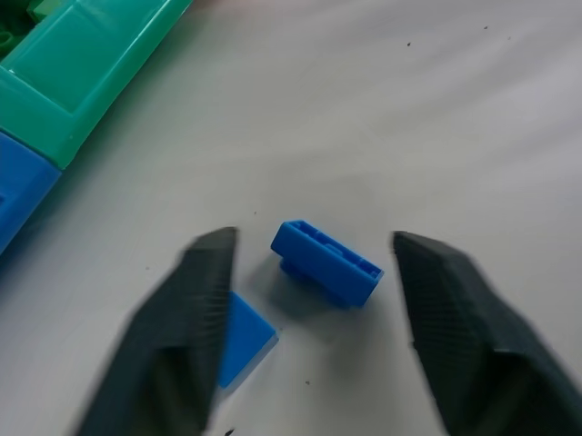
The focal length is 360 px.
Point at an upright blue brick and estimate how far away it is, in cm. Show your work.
Location: (326, 263)
Endpoints: (275, 234), (370, 294)
Size in pixels = √((370 − 275)² + (294 − 234)²) = 112 px
Real size ≈ 3.3 cm
Distance = focal length × real size ÷ size in pixels = 360 × 3.3 ÷ 112 = 10.6 cm
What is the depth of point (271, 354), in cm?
10.7
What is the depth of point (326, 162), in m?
0.13
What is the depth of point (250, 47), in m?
0.17
